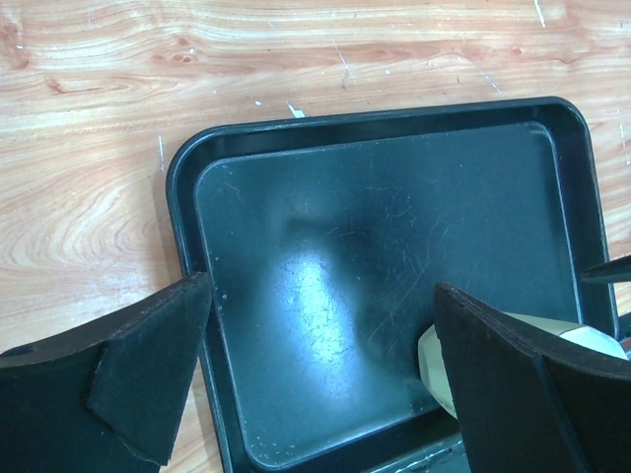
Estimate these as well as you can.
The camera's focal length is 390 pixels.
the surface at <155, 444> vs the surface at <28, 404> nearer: surface at <28, 404>
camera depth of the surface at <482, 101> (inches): 11.4
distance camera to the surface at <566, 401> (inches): 2.7
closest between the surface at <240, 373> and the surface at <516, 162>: surface at <240, 373>
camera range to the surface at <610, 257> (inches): 14.5
